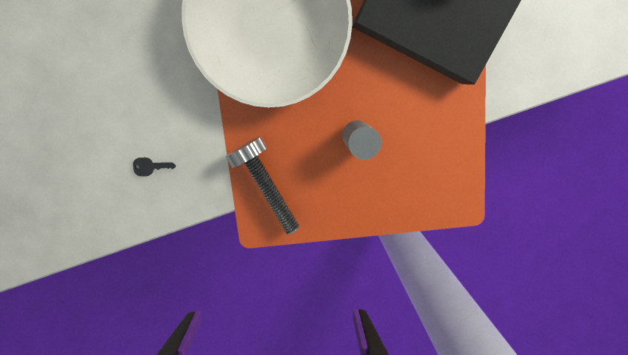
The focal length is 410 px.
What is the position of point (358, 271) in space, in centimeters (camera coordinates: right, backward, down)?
(14.3, -133.2, 30.3)

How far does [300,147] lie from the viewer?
1.332ft

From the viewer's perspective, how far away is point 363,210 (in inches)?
16.69

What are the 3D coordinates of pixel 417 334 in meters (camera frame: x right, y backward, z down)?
(0.351, -1.396, 0.534)

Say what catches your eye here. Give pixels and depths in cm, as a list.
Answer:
- bowl (267,46): 37.8 cm
- cylinder (361,140): 35.3 cm
- key (149,166): 40.3 cm
- bolt (264,180): 38.6 cm

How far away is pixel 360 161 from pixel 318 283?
995mm

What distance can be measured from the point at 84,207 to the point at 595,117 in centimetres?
137.5

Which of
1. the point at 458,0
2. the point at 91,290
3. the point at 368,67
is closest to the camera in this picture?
the point at 458,0

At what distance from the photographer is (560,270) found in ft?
4.45

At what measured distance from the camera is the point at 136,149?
0.40m

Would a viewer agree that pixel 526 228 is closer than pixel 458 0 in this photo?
No

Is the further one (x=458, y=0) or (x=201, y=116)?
(x=201, y=116)

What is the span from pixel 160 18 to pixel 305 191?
210 mm

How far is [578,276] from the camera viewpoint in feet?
4.48

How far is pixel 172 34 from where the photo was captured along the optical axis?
14.87 inches

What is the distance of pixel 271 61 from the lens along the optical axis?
1.252ft

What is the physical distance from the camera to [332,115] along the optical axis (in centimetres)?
40.0

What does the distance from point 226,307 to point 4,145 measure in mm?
1054
